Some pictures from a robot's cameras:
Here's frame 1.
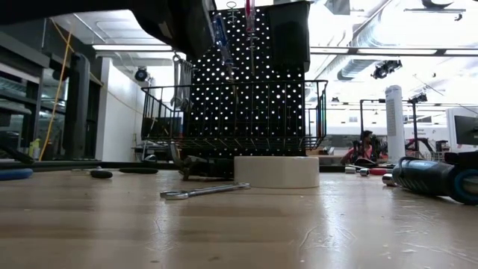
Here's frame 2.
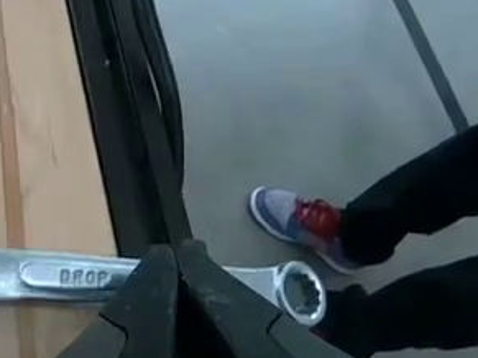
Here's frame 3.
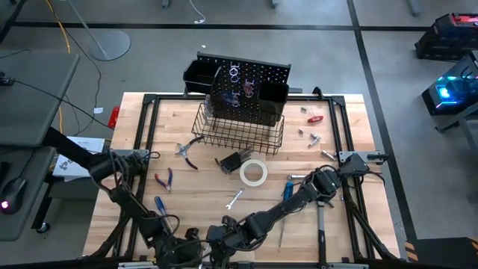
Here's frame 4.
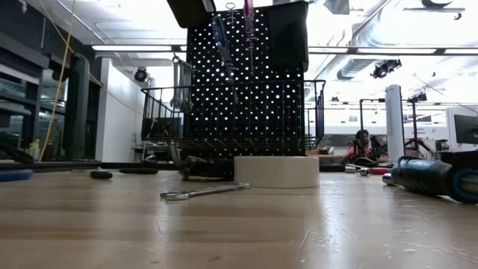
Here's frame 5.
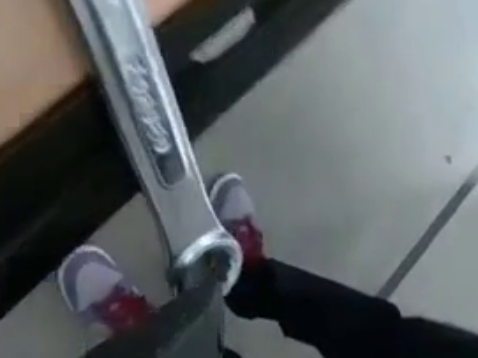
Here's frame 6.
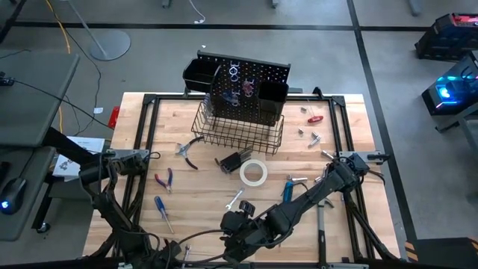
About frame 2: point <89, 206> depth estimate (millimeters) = 121
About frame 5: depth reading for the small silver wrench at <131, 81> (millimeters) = 91
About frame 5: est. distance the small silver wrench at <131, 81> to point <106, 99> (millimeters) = 5
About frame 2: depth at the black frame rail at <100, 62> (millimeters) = 139
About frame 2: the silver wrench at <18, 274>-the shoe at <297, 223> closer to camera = silver wrench
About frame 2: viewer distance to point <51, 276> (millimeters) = 105
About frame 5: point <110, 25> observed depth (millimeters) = 85
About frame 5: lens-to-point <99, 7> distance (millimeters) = 83
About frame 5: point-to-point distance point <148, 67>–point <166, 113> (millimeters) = 8
